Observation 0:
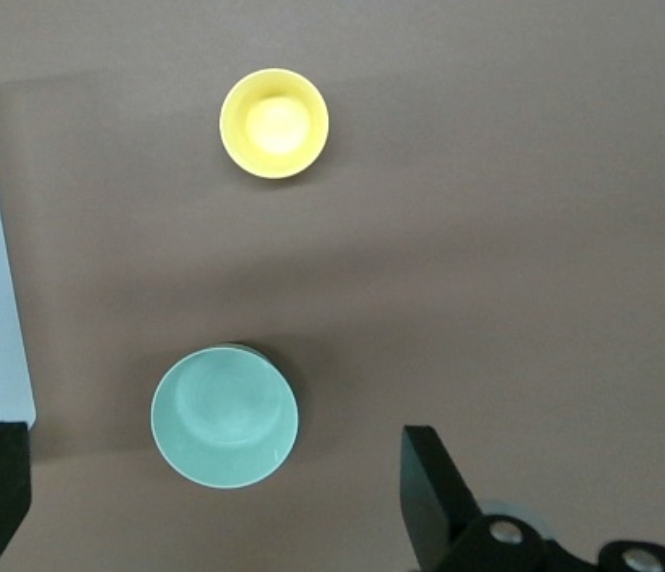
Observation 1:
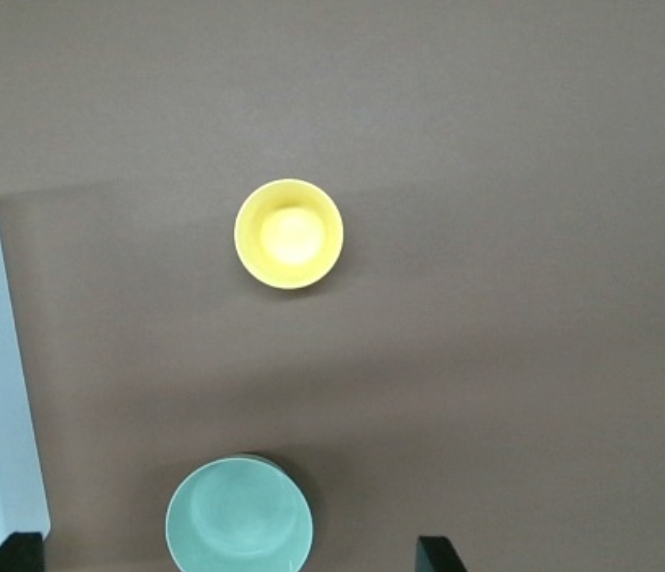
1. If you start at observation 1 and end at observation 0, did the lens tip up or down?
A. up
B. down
B.
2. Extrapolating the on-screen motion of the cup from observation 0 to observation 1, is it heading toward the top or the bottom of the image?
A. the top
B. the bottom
B.
